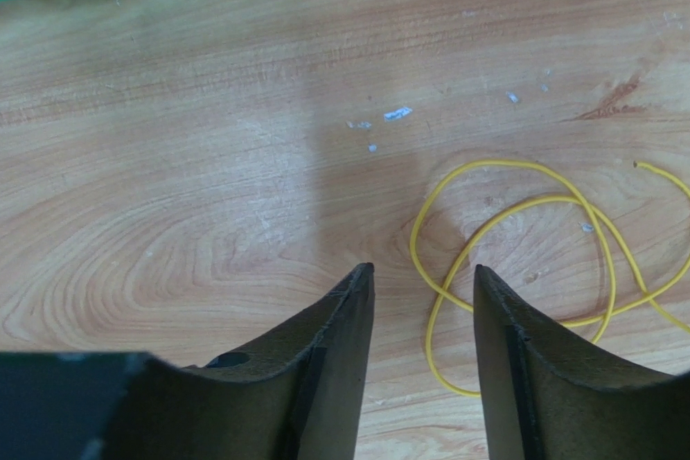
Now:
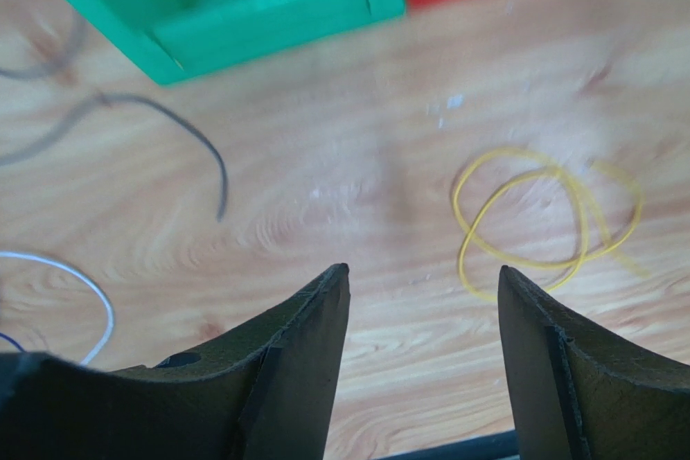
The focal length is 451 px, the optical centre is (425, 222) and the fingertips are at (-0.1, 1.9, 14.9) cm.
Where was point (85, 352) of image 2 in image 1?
out of view
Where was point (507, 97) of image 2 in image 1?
[482, 110]
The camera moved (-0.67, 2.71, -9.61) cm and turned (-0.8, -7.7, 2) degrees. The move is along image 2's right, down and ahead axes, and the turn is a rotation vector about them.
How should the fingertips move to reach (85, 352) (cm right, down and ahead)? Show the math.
In image 1: out of view, so can't triangulate
Depth by eye ≈ 27.5 cm
Right of the camera ≈ -21.0 cm
Down from the camera ≈ 8.1 cm
From the fingertips = (right, down, depth) − fingertips = (-21.0, 8.1, 27.5) − (-0.1, 1.9, 14.9) = (-20.9, 6.2, 12.6) cm
Between the fingers? no
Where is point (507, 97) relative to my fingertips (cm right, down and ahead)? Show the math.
In image 1: (482, 110)
Lens distortion: small
With the camera's turn undone = (482, 110) rotated by (0.8, 7.7, -2) degrees = (541, 97)
Disparity in x = 541 − 507 = 34 px
Pixels from centre = 541 − 425 = 116 px
Depth = (focal length × move right − pixels from centre × move ahead) / disparity = (451 × (-0.67) − 116 × (-9.61)) / 34 = (-302.17 − (-1114.76)) / 34 = 812.59 / 34 = 23.9 cm
Right of the camera = (x − centre x) × depth / focal length = (507 − 425) × 23.9 / 451 = 4.3 cm
Down from the camera = (y − centre y) × depth / focal length = (97 − 222) × 23.9 / 451 = -6.6 cm
From the fingertips = (right, down, depth) − fingertips = (4.3, -6.6, 23.9) − (-0.1, 1.9, 14.9) = (4.4, -8.5, 9.0) cm
Between the fingers? no
